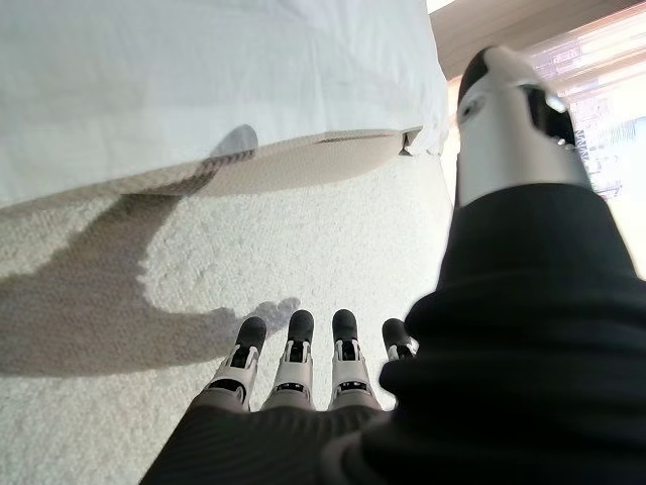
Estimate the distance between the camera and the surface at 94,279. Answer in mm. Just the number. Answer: 148
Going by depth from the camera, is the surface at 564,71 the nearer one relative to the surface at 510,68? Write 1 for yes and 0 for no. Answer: 0
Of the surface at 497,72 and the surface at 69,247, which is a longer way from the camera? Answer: surface at 69,247
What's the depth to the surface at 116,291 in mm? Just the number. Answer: 154
